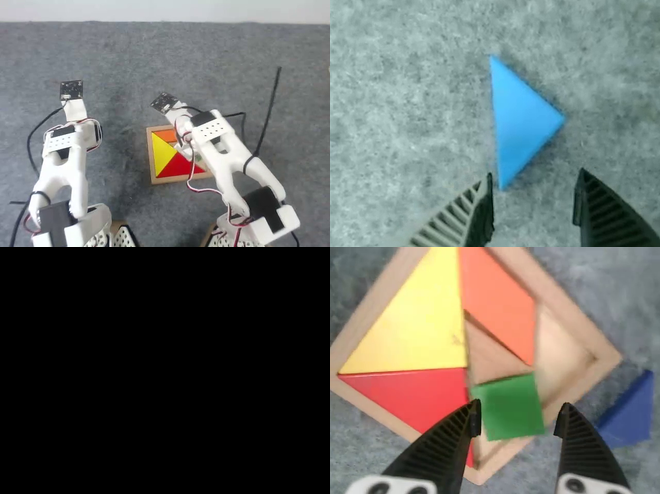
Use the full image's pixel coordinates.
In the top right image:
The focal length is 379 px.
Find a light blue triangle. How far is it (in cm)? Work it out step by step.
Position in the image: (519, 120)
Opposite edges: (495, 122), (563, 117)
Apparent span = √((563 - 495)² + (122 - 117)²) = 68 px
Physical span ≈ 2.3 cm
Depth = focal length · physical span / apparent span = 379 · 2.3 / 68 = 12.8 cm
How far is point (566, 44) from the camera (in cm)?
13.3
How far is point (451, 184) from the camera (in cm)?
13.5
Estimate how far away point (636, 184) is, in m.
0.14
